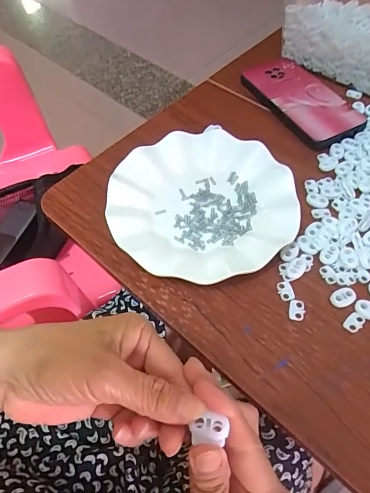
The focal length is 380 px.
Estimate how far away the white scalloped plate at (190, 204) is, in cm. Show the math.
Edge pixels: (105, 208), (301, 208)
Physical span ≈ 20.2 cm
Apparent span = 301 - 105 = 196 px
Distance from the camera = focal length × physical span / apparent span = 380 × 20.2 / 196 = 39.2 cm
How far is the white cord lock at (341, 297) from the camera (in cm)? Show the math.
Edge pixels: (329, 297), (356, 297)
Physical span ≈ 2.4 cm
Apparent span = 356 - 329 = 27 px
Distance from the camera = focal length × physical span / apparent span = 380 × 2.4 / 27 = 33.8 cm
